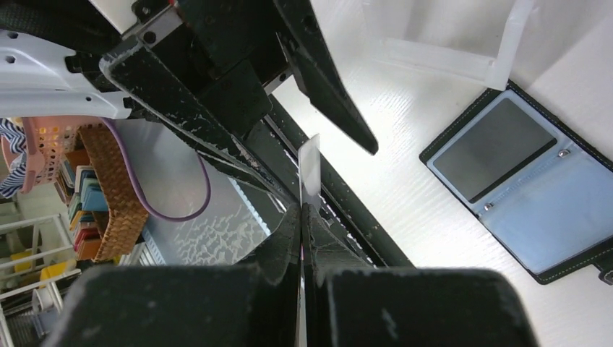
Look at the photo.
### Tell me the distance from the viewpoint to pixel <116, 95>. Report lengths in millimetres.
~365 mm

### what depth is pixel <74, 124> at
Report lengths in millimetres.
~757 mm

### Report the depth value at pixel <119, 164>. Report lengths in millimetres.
~729 mm

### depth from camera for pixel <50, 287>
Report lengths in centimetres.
~368.7 cm

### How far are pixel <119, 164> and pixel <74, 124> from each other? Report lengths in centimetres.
~16.4 cm

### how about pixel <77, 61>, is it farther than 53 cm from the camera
No

